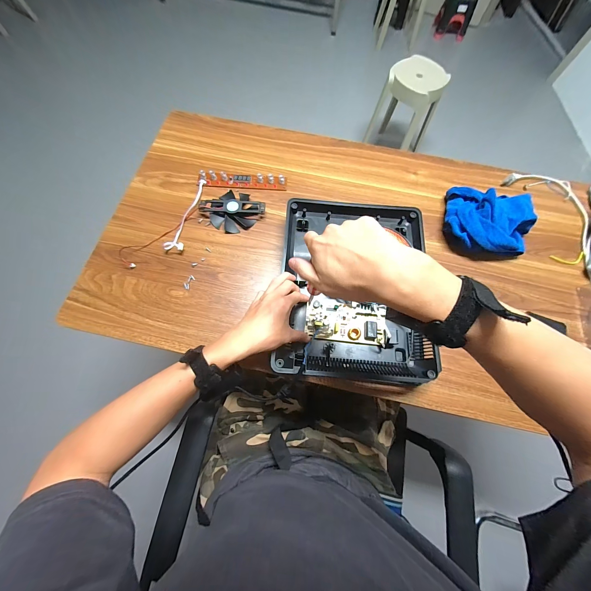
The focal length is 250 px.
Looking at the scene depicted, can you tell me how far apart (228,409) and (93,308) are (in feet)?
1.150

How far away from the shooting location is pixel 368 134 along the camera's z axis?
1577 mm

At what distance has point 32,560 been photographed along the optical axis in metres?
0.220

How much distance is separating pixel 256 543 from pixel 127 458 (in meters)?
0.185

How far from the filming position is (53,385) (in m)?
0.468

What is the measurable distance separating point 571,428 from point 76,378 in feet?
2.458

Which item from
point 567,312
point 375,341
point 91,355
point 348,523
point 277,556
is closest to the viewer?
point 277,556

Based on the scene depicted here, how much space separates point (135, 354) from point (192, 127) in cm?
61.7

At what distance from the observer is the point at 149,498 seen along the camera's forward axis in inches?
17.67

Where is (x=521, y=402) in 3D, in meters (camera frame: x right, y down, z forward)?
(0.215, 0.101, 0.241)

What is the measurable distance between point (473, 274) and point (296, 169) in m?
0.464

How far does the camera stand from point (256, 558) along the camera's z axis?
0.230 metres

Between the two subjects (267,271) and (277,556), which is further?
(267,271)

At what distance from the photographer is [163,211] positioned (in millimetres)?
570

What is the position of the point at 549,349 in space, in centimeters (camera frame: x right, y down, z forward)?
(21.0, 4.4, 21.0)

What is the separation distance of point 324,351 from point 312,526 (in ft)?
0.760

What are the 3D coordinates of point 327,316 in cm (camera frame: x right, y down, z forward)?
(5.9, 3.9, 46.9)

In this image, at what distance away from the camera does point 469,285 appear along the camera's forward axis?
0.221 m

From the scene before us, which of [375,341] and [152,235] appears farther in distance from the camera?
[152,235]

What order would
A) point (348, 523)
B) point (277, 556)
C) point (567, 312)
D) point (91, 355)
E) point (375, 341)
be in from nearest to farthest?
point (277, 556), point (348, 523), point (375, 341), point (567, 312), point (91, 355)

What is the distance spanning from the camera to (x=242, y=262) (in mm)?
529

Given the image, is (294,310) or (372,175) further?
(372,175)

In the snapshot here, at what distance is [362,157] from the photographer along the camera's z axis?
64.8 cm
